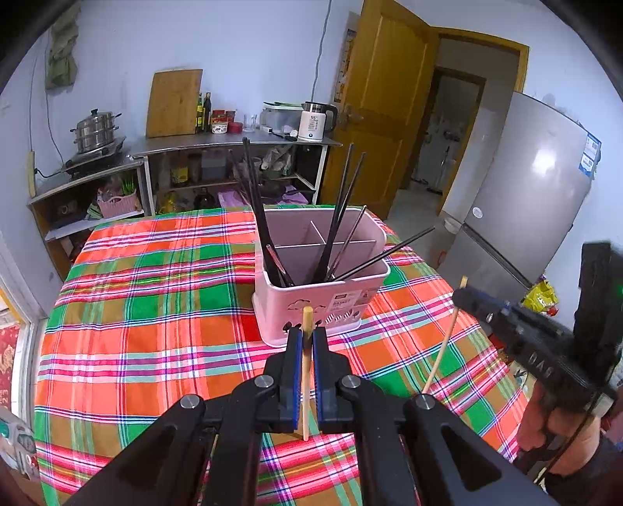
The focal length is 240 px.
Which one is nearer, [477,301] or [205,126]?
[477,301]

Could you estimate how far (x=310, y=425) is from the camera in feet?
0.733

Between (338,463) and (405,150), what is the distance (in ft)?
6.986

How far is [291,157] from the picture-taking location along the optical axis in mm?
1577

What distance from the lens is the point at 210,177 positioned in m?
1.364

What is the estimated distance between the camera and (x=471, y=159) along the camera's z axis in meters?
2.127

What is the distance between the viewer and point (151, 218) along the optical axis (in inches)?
18.14

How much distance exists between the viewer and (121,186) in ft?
2.823

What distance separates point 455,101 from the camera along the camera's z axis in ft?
7.533

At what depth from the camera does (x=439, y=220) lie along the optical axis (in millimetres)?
2603

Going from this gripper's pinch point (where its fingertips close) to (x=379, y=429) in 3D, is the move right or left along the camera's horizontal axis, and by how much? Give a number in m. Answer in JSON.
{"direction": "right", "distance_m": 0.021}

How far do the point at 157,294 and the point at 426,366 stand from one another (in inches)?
16.06

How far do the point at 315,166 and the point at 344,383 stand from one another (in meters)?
1.564

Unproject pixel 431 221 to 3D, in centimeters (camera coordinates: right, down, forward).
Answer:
(145.3, -60.6, 253.5)

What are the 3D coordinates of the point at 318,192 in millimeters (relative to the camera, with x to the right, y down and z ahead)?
(62, -524, 1504)

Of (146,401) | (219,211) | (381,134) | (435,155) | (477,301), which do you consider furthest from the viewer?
(435,155)

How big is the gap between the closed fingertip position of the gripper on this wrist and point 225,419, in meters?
0.076

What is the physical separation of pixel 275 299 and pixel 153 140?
1.384 metres

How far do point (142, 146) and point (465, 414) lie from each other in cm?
152.4

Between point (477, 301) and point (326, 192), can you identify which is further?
point (326, 192)

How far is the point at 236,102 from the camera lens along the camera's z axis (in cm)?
121.1

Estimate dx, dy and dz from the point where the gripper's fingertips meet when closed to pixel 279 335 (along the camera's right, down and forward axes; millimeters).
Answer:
(-36, 44, 158)

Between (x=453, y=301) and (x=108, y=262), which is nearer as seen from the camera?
(x=453, y=301)

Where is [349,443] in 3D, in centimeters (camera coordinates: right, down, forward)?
(4.4, 18.8, 21.3)

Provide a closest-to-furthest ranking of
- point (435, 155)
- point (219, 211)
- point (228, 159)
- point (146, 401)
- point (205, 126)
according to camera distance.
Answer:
point (146, 401) → point (219, 211) → point (205, 126) → point (228, 159) → point (435, 155)

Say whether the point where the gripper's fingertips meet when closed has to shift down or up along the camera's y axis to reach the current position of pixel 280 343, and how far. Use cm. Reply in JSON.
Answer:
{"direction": "down", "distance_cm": 5.5}

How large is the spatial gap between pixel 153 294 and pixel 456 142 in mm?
4409
